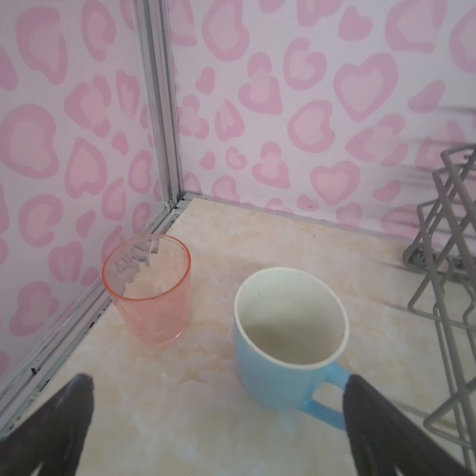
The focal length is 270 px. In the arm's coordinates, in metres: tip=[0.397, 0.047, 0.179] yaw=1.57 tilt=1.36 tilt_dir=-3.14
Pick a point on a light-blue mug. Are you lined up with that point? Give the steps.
Light-blue mug: at (292, 323)
Going straight down, the gripper lands: below the image
Gap right in the image ~ 0.077 m
Gap up in the image ~ 0.109 m
Image right, in the arm's axes = (cos(yaw), sin(yaw)) = (cos(1.57), sin(1.57)) = (0.001, 1.000)
Image up, in the arm's axes = (-sin(yaw), cos(yaw)) = (-1.000, 0.001)
Move = gap right * image right + gap up * image up = 0.077 * (0.001, 1.000) + 0.109 * (-1.000, 0.001) = (-0.109, 0.077) m
Goal = tip + move = (0.397, 0.047) + (-0.109, 0.077) = (0.288, 0.124) m
Distance to move = sqrt((-0.109)**2 + 0.077**2) = 0.133 m
Lined up (within 0.02 m)? 0.133 >= 0.02, so no
